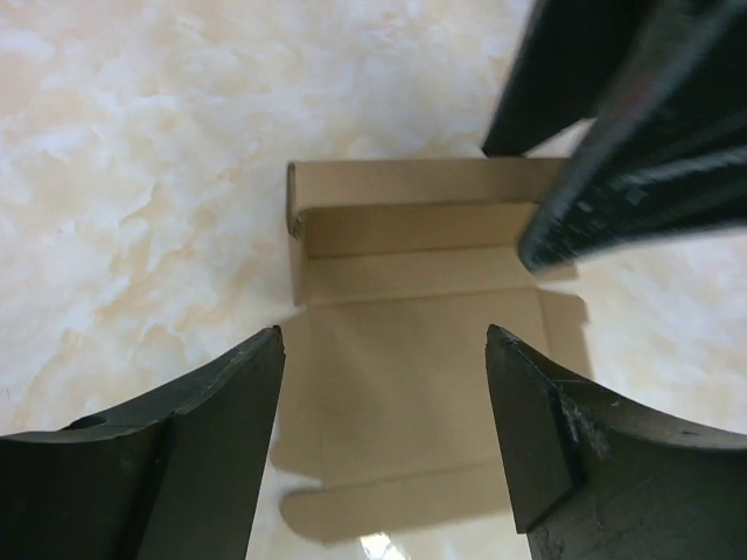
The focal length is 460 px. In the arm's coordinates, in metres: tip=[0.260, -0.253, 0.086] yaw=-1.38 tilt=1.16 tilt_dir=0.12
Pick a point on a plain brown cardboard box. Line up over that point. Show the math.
Plain brown cardboard box: pixel (409, 267)
Where the gripper would land: (358, 363)
Gap right in the image ≈ 0.026 m
Gap up in the image ≈ 0.049 m
Image right, in the arm's axes = (cos(yaw), sin(yaw)) = (cos(-1.38), sin(-1.38)) = (0.190, -0.982)
Image up, in the arm's axes = (-sin(yaw), cos(yaw)) = (0.982, 0.190)
Move = gap right · image right + gap up · image up = 0.026 · (0.190, -0.982) + 0.049 · (0.982, 0.190) = (0.053, -0.016) m
New position = tip + move = (0.260, -0.253) + (0.053, -0.016) = (0.313, -0.269) m
Distance to move = √(0.053² + (-0.016)²) = 0.055 m
Lined up before moving (within 0.02 m)? 0.055 ≥ 0.02, so no
